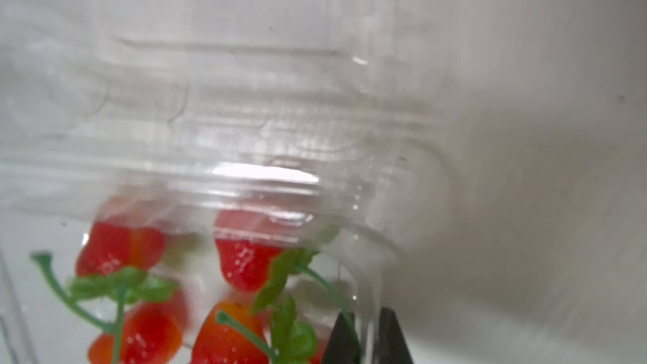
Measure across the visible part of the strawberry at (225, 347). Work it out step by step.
Actual size ≈ 2.3 cm
Edge pixels: (197, 337), (268, 362)
Size in pixels = √((268 − 197)² + (362 − 337)²) = 75 px
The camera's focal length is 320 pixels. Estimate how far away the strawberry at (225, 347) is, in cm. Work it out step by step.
Depth = focal length × actual size ÷ size in pixels = 320 × 2.3 ÷ 75 = 9.8 cm
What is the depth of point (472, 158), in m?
0.086
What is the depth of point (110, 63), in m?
0.089
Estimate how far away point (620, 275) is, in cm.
9.1
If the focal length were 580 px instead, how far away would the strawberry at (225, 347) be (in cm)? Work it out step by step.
Depth = focal length × actual size ÷ size in pixels = 580 × 2.3 ÷ 75 = 17.8 cm
